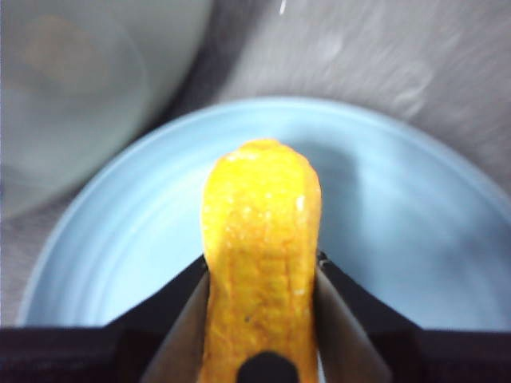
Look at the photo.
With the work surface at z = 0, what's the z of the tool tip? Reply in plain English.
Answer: To bring its tips level with the work surface, the hand must descend 2.1 cm.
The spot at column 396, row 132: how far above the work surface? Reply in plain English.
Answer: The spot at column 396, row 132 is 2.2 cm above the work surface.
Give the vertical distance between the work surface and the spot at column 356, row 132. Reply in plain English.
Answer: Measured up from the work surface, the spot at column 356, row 132 is at 1.8 cm.
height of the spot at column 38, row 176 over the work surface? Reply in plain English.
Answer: The spot at column 38, row 176 is 4.7 cm above the work surface.
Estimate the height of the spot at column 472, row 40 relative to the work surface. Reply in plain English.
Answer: The spot at column 472, row 40 is 0.0 cm above the work surface.
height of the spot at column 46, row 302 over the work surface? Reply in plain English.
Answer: Relative to the work surface, the height of the spot at column 46, row 302 is 2.1 cm.
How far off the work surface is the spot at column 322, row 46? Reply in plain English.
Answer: Measured up from the work surface, the spot at column 322, row 46 is at 0.0 cm.
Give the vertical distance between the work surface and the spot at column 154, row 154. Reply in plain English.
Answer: Measured up from the work surface, the spot at column 154, row 154 is at 2.3 cm.
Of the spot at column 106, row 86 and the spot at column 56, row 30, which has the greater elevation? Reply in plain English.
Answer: Of the spot at column 106, row 86 and the spot at column 56, row 30, the spot at column 56, row 30 is higher.
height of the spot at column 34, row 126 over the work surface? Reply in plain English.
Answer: Measured up from the work surface, the spot at column 34, row 126 is at 6.5 cm.
